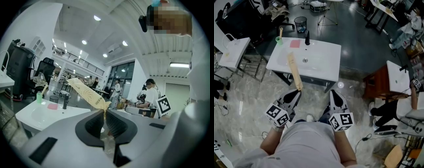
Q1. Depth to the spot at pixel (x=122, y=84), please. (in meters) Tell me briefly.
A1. The camera is 4.8 meters from the spot at pixel (x=122, y=84).

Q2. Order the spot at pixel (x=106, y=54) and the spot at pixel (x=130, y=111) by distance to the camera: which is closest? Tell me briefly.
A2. Pretty sure it's the spot at pixel (x=130, y=111).

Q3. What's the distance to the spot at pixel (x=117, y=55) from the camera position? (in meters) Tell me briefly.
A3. 5.6 meters, roughly.

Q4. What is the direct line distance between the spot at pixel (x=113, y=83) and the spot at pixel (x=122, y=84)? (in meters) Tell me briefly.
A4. Looks like 1.1 meters.

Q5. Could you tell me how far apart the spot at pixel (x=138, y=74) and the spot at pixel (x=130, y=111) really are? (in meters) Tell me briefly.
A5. Roughly 4.3 meters.

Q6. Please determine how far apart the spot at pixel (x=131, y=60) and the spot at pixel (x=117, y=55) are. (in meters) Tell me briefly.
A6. Around 1.9 meters.

